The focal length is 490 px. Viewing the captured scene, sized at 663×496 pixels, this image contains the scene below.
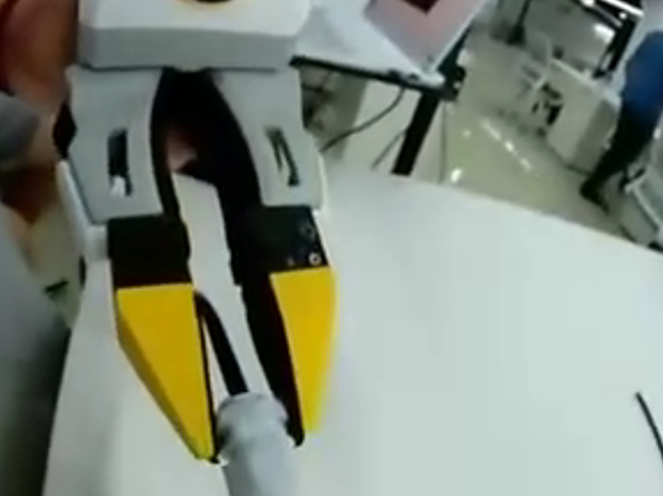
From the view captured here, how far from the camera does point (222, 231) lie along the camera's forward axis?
45.5 centimetres

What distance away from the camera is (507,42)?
537.1 cm

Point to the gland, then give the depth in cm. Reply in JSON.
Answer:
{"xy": [255, 455], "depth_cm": 11.6}

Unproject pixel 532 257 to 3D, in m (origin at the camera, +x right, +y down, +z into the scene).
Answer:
(0.277, 0.007, 0.635)

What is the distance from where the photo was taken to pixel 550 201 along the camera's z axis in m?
3.144

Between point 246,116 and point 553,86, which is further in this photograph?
point 553,86

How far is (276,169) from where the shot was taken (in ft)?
0.540

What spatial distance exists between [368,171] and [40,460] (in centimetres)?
52.6

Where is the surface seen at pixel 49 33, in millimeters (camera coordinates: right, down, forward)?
(-115, -97, 171)

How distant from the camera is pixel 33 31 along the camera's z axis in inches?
6.87

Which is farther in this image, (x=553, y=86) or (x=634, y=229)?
(x=553, y=86)

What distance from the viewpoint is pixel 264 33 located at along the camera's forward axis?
165 millimetres

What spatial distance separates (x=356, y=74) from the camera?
55.8cm

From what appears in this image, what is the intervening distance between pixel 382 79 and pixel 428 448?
416 mm

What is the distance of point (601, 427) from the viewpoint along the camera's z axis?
1.375 feet

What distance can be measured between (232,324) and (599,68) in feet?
20.111

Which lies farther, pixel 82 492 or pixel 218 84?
pixel 82 492

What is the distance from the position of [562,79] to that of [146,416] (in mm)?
4594
